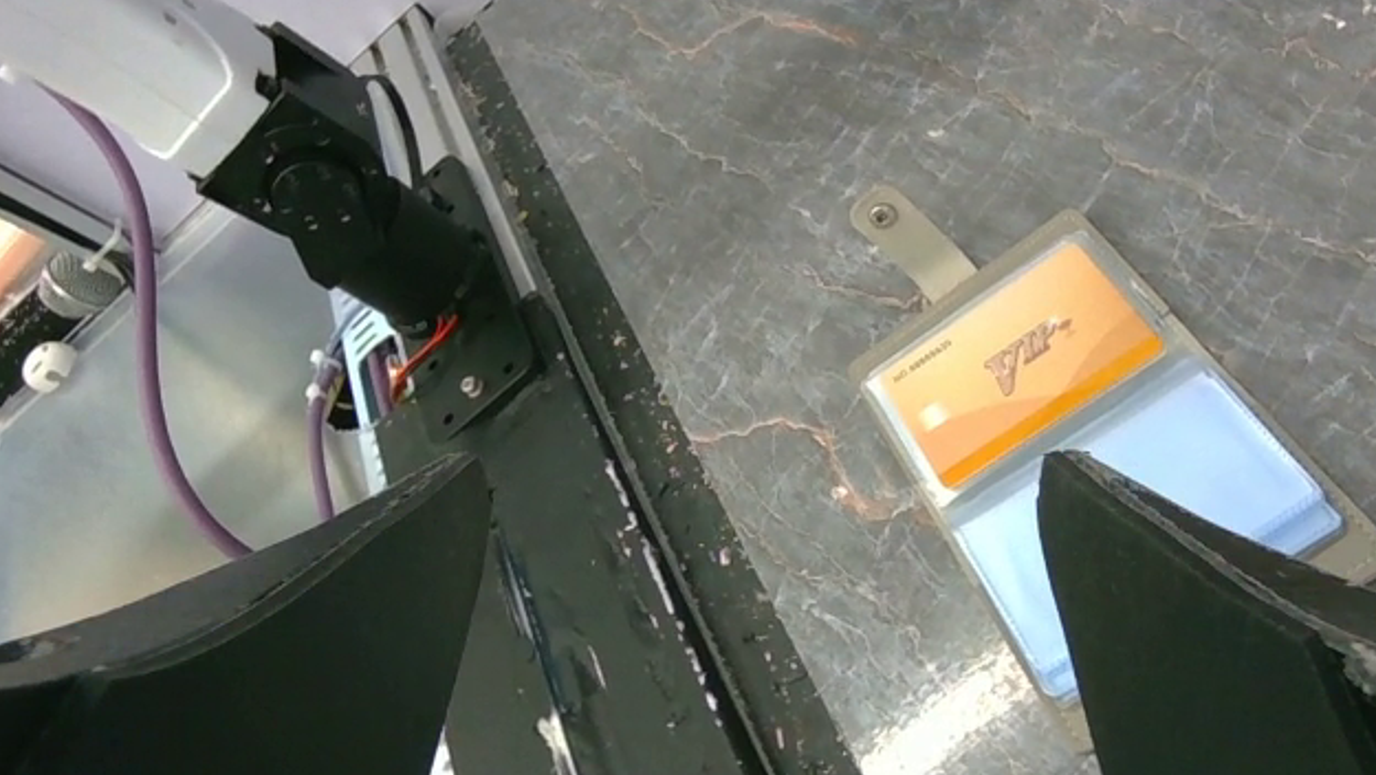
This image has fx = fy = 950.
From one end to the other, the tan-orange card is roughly 87 mm.
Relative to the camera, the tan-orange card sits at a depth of 325 mm.
